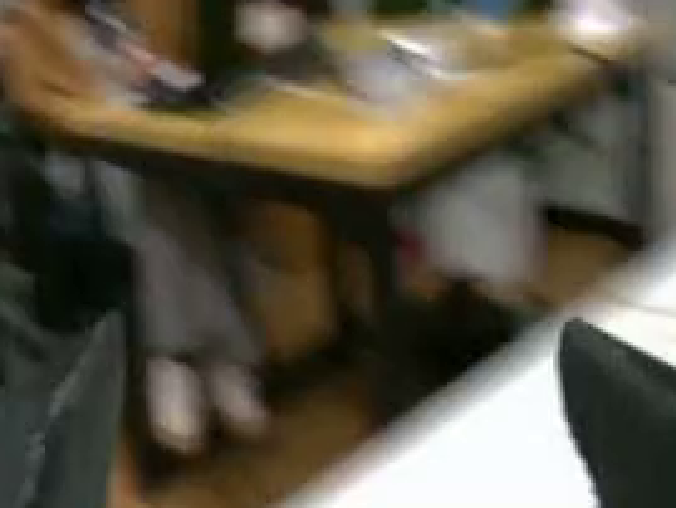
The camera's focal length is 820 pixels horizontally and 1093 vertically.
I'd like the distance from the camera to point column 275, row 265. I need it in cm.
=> Around 303.4 centimeters.
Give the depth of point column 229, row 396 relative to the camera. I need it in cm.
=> Around 203.3 centimeters.
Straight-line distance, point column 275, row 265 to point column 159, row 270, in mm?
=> Around 1152 millimeters.
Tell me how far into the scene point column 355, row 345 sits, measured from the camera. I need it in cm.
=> Around 246.4 centimeters.
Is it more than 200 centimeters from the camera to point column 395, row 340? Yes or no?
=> No.
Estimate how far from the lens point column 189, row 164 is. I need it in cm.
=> Around 145.8 centimeters.
